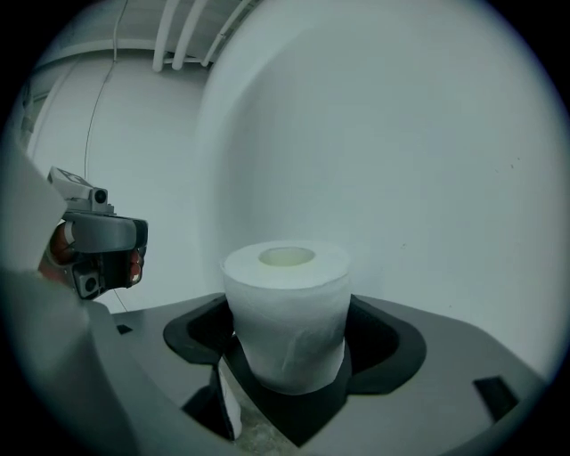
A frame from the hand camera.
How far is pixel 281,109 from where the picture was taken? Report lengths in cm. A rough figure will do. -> 16 cm
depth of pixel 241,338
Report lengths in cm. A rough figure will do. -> 7 cm
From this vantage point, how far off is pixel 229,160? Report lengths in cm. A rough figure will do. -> 25 cm
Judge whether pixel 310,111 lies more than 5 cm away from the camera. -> yes
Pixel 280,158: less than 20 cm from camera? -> yes
